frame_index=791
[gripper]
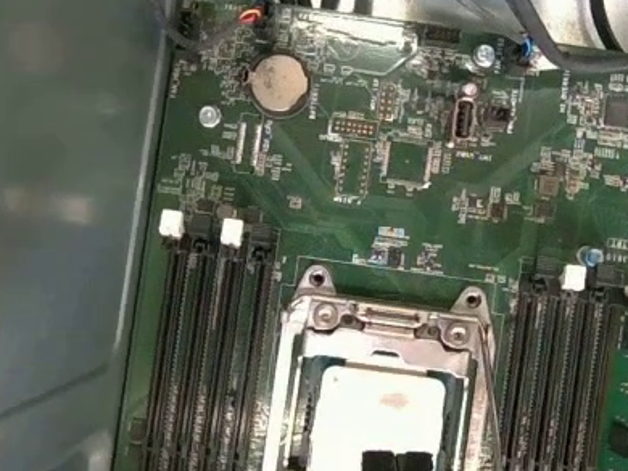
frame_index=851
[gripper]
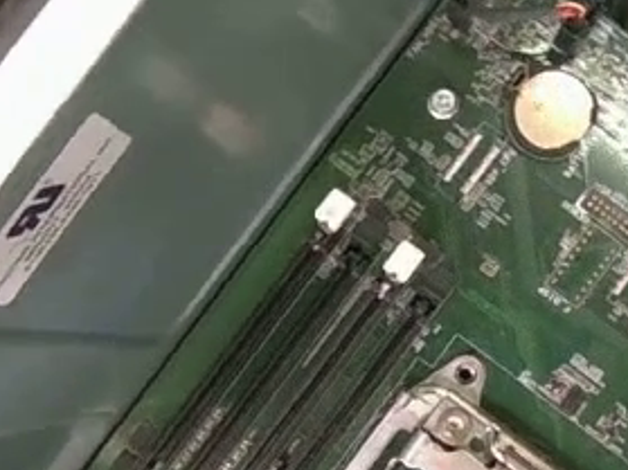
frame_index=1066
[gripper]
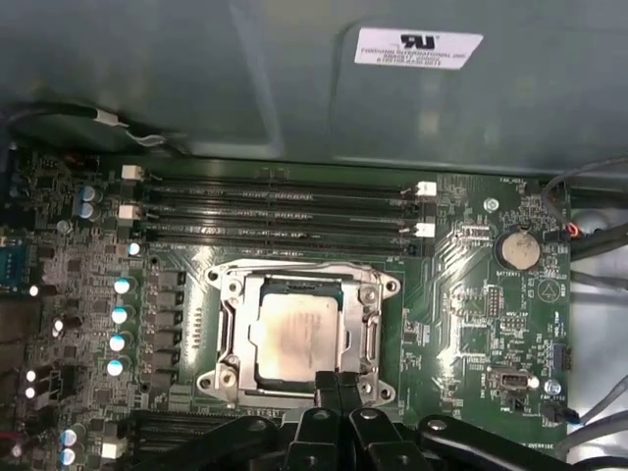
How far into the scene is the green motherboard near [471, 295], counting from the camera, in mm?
206
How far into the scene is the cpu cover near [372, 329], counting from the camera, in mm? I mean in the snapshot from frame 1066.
198
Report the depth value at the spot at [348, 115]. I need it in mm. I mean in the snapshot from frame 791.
229
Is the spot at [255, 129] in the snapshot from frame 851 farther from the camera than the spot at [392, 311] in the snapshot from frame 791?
No.
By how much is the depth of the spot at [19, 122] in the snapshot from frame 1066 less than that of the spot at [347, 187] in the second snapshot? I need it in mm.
74
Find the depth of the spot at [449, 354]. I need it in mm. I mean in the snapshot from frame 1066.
204
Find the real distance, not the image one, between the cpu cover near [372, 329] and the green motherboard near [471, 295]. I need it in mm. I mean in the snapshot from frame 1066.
57
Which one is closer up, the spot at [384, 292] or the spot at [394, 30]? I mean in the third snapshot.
spot at [394, 30]
